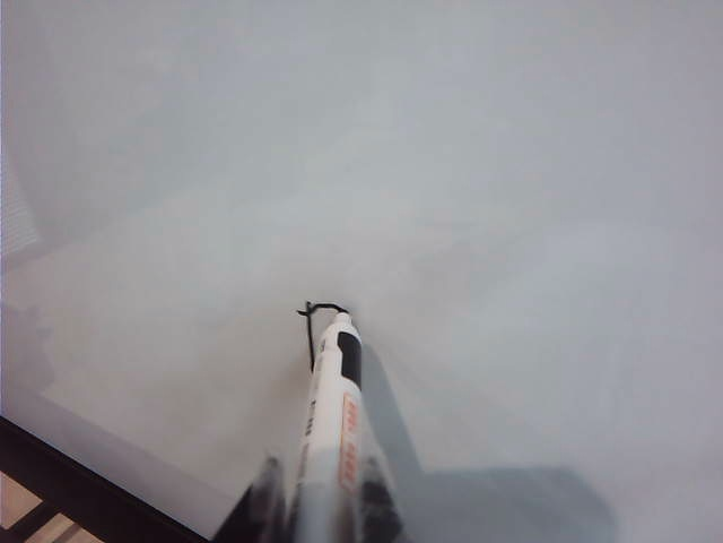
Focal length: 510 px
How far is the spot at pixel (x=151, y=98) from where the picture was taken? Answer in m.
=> 0.207
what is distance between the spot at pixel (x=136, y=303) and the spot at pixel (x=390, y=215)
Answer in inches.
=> 6.9
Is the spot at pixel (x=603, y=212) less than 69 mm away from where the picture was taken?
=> no
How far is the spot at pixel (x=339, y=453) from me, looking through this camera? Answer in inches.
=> 4.4
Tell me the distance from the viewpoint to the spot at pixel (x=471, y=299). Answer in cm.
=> 16.9
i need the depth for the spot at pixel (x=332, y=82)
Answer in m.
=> 0.162
